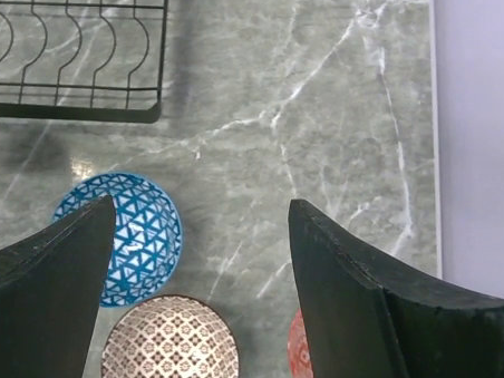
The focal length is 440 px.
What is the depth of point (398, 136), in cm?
48.3
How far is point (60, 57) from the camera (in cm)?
47.1
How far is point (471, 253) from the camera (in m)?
0.444
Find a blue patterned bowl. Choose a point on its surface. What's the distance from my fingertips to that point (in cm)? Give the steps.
Where the fingertips would meet: at (198, 208), depth ≈ 14.9 cm
Blue patterned bowl: at (147, 225), depth ≈ 43.3 cm
Forward = object depth − fingertip depth = 43.3 − 14.9 = 28.4 cm
Right of the fingertips ≈ -6.1 cm
Down from the fingertips ≈ 5.3 cm
Total distance = √(forward² + right² + down²) = √(28.4² + (-6.1)² + 5.3²) = 29.5 cm
